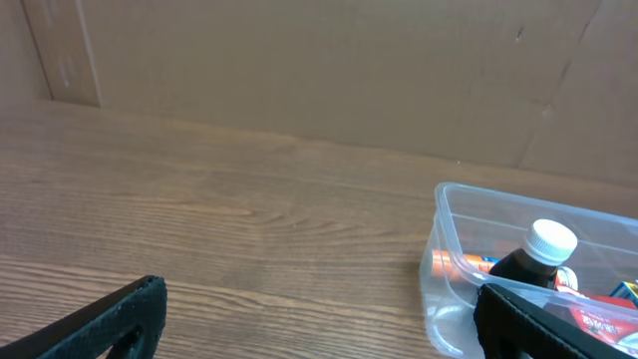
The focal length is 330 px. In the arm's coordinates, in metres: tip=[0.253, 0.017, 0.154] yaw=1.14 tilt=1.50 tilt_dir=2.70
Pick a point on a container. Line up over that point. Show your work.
Container: pixel (483, 217)
Going straight down, the gripper lands: below the image
Gap right in the image ≈ 0.179 m
Gap up in the image ≈ 0.198 m
Image right, in the arm's axes = (cos(yaw), sin(yaw)) = (cos(1.14), sin(1.14)) = (0.418, 0.909)
Image up, in the arm's axes = (-sin(yaw), cos(yaw)) = (-0.909, 0.418)
Move = gap right × image right + gap up × image up = 0.179 × (0.418, 0.909) + 0.198 × (-0.909, 0.418) = (-0.105, 0.245) m
New position = tip + move = (0.253, 0.017) + (-0.105, 0.245) = (0.148, 0.262) m
Distance to move = √((-0.105)² + 0.245²) = 0.267 m
Lined up to begin with (within 0.02 m)? 0.267 ≥ 0.02, so no
